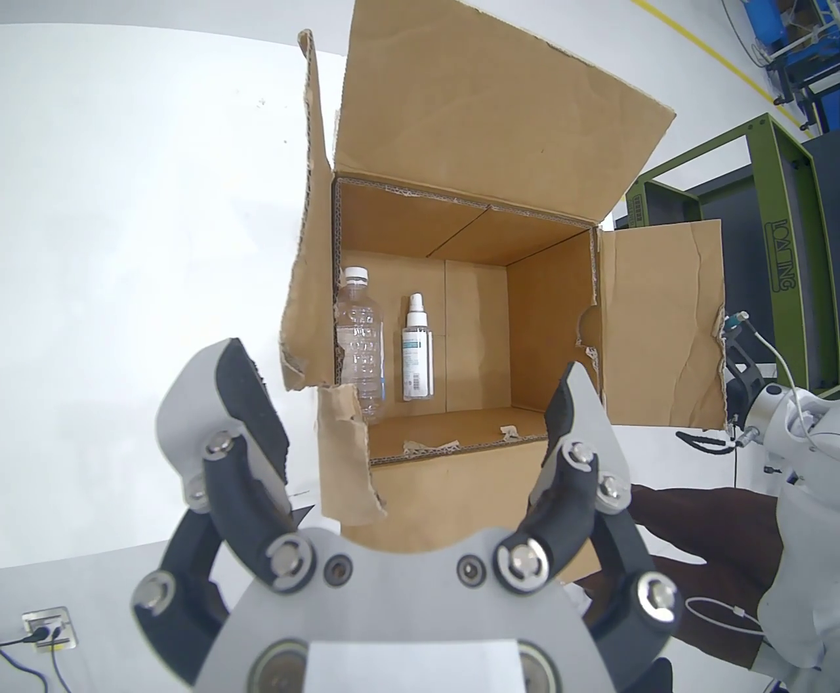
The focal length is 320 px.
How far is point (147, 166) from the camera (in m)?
0.327
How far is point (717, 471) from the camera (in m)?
1.841
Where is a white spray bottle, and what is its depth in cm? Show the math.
Location: (417, 351)
Opposite edges: (416, 293), (418, 399)
Size in the image = sqrt((418 - 416)^2 + (399 - 293)^2) = 106 px
Actual size: about 13.9 cm
Distance from the camera = focal length * actual size / size in the image = 320 * 13.9 / 106 = 42.0 cm
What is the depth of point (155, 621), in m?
0.057
